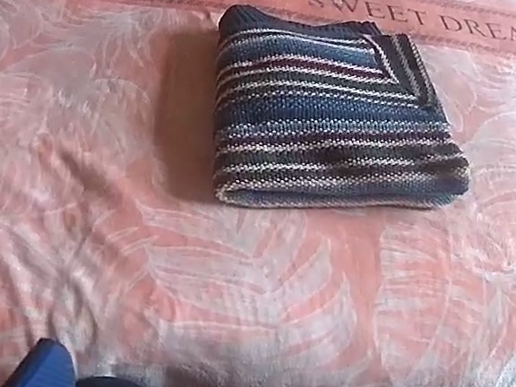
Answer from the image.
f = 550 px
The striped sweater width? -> 9.9 inches
